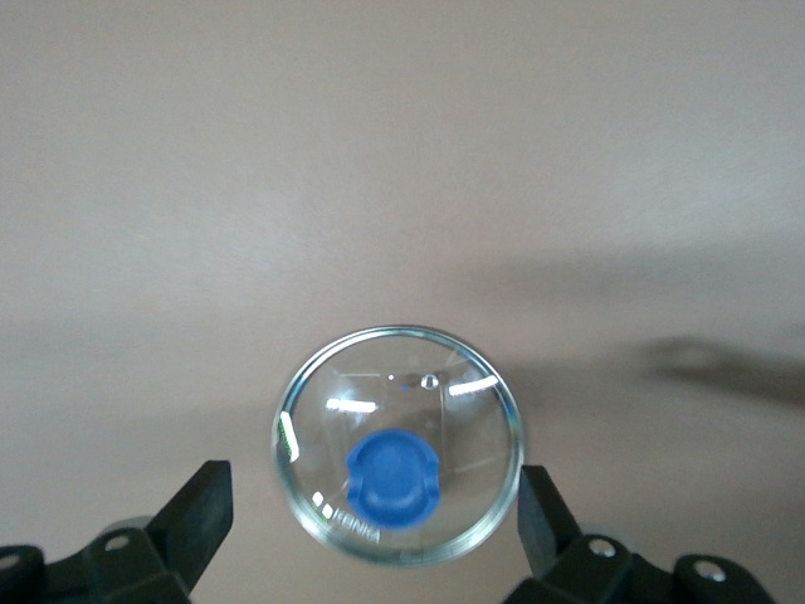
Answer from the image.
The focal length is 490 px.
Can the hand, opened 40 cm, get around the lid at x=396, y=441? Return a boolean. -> True
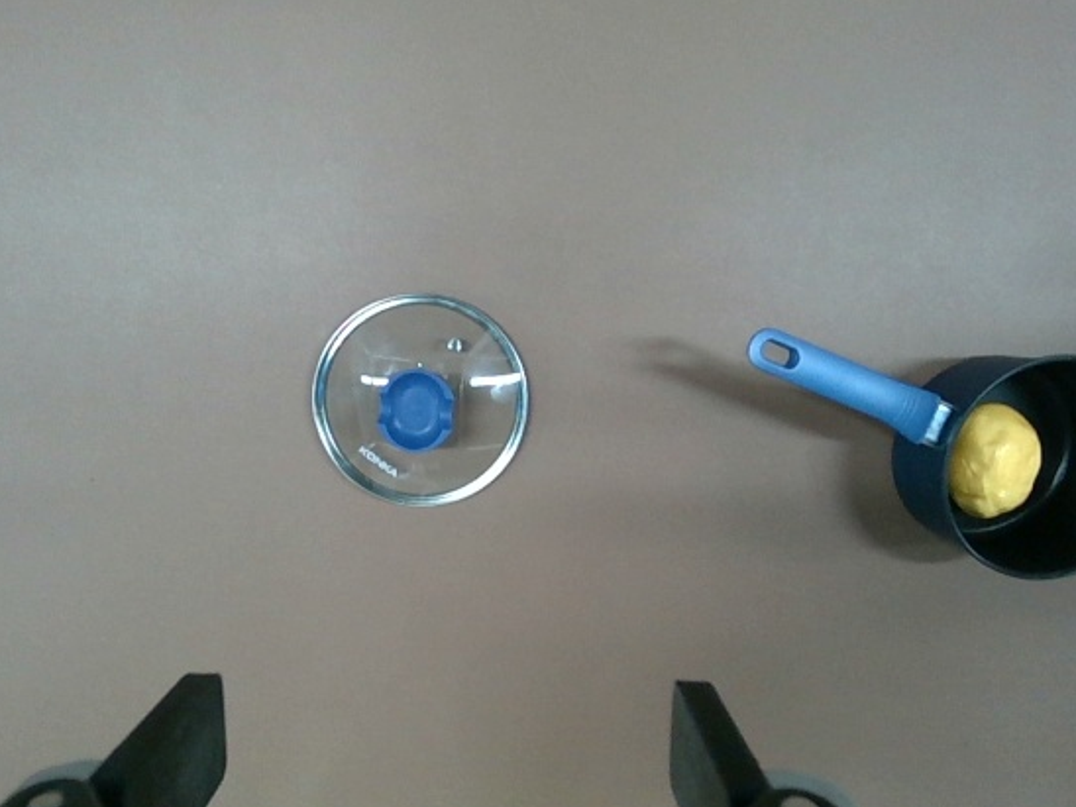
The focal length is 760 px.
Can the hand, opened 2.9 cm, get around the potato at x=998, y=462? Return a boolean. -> False
